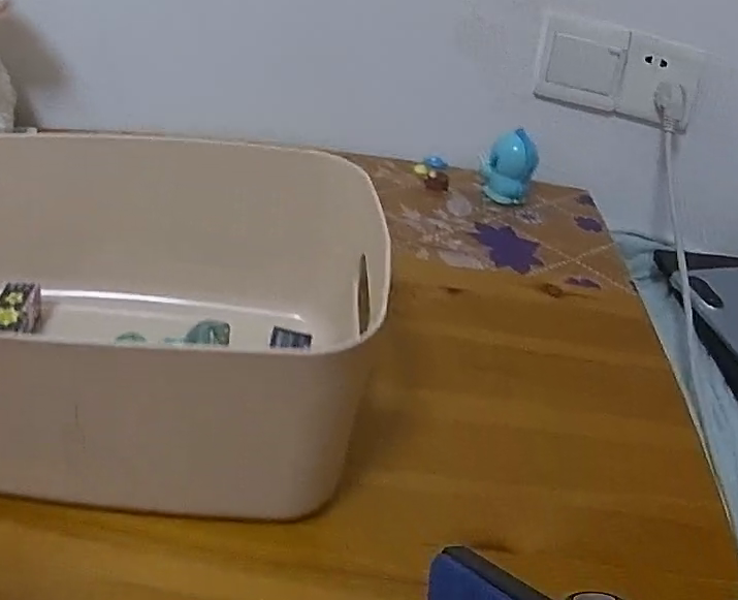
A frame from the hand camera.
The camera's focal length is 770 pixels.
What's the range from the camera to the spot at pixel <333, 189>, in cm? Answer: 45.9 cm
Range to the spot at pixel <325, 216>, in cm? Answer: 46.6 cm
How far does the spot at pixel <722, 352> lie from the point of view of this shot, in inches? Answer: 26.1 in
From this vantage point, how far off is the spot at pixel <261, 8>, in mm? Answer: 693 mm
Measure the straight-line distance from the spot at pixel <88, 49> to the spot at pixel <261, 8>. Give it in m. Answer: 0.178 m
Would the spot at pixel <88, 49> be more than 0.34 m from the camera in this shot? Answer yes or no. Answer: yes
